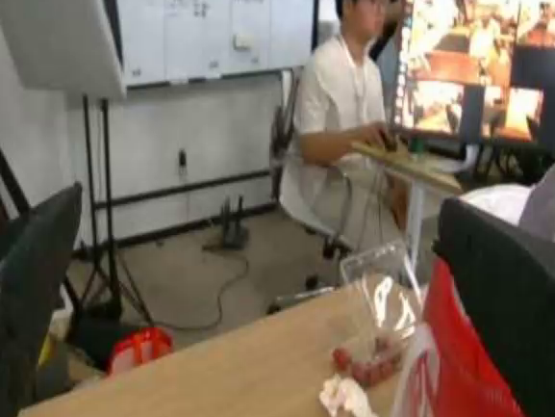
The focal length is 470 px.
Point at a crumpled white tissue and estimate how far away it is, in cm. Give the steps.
Position in the image: (349, 399)
Opposite edges: (321, 390), (372, 409)
Span in the image = sqrt((372 - 321)^2 + (409 - 390)^2) = 54 px
Actual span: about 7.1 cm
Distance from the camera = focal length * actual span / span in the image = 470 * 7.1 / 54 = 61.8 cm
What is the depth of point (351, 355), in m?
0.71
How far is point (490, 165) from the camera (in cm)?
150.1
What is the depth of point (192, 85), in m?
3.08
